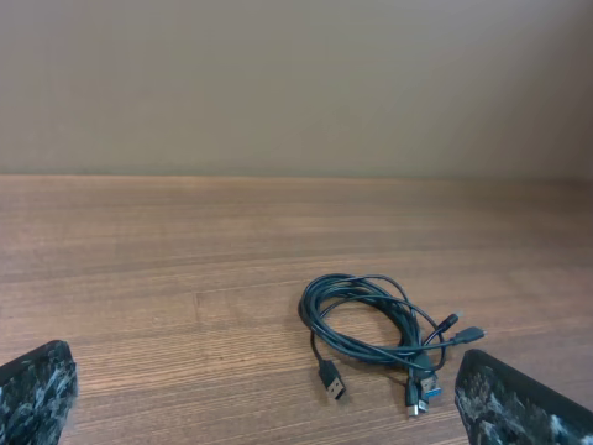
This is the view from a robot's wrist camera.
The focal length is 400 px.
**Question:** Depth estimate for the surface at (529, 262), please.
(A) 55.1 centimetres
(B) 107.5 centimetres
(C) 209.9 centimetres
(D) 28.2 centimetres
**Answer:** A

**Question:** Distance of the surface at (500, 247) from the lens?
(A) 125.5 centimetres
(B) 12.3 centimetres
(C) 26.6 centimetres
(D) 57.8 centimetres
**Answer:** D

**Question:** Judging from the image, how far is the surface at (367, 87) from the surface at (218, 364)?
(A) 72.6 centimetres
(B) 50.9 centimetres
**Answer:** B

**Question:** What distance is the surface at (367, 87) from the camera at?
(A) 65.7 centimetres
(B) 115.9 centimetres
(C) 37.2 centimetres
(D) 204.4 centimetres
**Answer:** A

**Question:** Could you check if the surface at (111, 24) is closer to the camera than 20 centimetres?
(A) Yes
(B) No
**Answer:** B

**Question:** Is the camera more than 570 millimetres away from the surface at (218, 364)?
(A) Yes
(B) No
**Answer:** B

